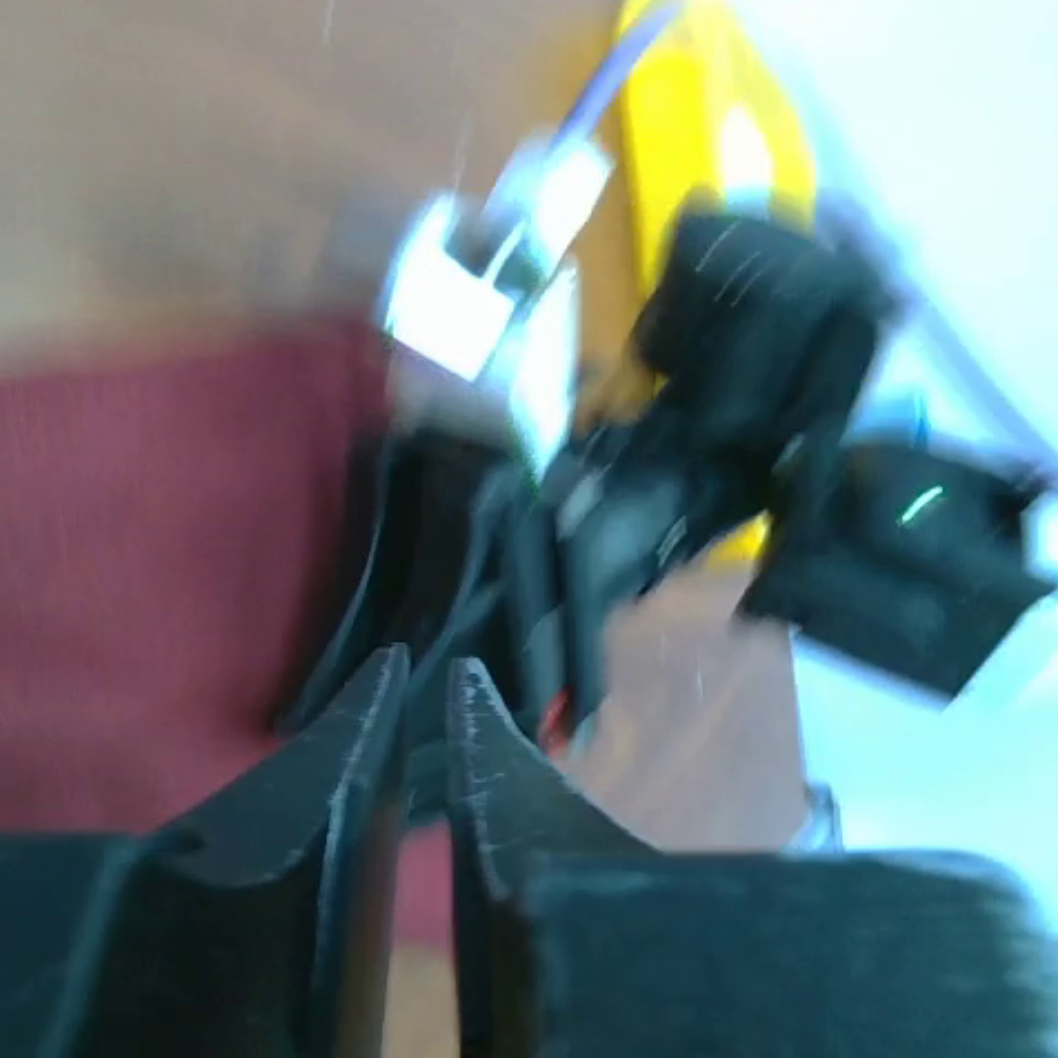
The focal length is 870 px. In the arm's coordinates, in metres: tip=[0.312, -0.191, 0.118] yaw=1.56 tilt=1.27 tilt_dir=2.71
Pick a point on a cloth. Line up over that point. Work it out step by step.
Cloth: pixel (43, 596)
Going straight down, the gripper lands at: (97, 687)
Error right in the picture: about -0.016 m
Error up in the picture: about 0.020 m
Picture right, in the arm's axes = (cos(yaw), sin(yaw)) = (cos(1.56), sin(1.56)) = (0.011, 1.000)
Picture up, in the arm's axes = (-sin(yaw), cos(yaw)) = (-1.000, 0.011)
Move = error right * picture right + error up * picture up = -0.016 * (0.011, 1.000) + 0.020 * (-1.000, 0.011) = (-0.020, -0.016) m
Target = tip + move = (0.312, -0.191) + (-0.020, -0.016) = (0.292, -0.207) m
Distance to move = sqrt((-0.020)^2 + (-0.016)^2) = 0.026 m
Already lined up (within 0.02 m)? 0.026 >= 0.02, so no
